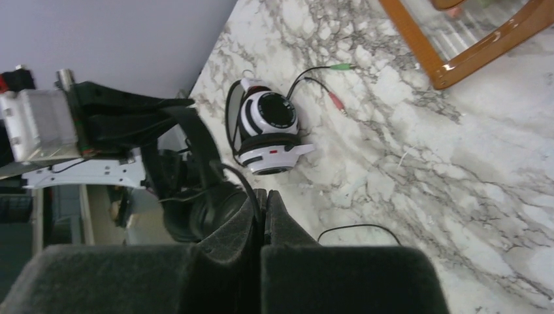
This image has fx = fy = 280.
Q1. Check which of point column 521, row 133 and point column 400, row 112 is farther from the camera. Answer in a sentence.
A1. Comparing point column 521, row 133 with point column 400, row 112, the object at greater depth is point column 400, row 112.

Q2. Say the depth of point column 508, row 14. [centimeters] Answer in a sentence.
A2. Along the camera's viewing axis, point column 508, row 14 is 29.5 cm out.

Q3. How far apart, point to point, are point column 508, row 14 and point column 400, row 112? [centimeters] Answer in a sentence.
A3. The real-world distance between point column 508, row 14 and point column 400, row 112 is approximately 14.5 cm.

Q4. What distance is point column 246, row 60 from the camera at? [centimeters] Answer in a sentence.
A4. Seen from the camera, point column 246, row 60 lies at a depth of 61.1 cm.

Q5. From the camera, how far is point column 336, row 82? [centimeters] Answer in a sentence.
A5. From the lens, point column 336, row 82 is about 44.5 cm away.

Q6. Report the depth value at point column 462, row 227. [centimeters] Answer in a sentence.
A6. The z-distance from the camera to point column 462, row 227 is 31.2 cm.

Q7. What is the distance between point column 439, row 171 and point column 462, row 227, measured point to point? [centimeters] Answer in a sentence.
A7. Taking depth into account, point column 439, row 171 and point column 462, row 227 are 6.7 cm apart.

